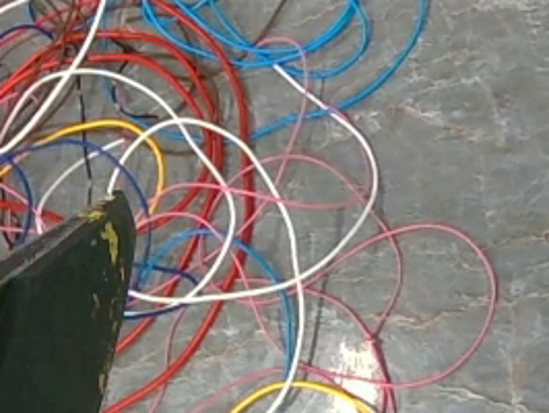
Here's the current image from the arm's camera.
Is it point (234,374) or point (114,36) that's closer to the camera?
Answer:
Point (234,374).
Depth to point (23,96), please. Use centimeters. Roughly is fine. Don't use digits.
Answer:
Forty-one centimetres.
I'd like to know the distance between point (488,337) and point (23,96). Use centimeters. Roughly is fine. Don't use digits.
Answer:
Twenty-five centimetres.
Measure the straight-line distance from point (114,36) to point (397,197). Use centimeters. Roughly is fine. Don't use digits.
Answer:
Seventeen centimetres.
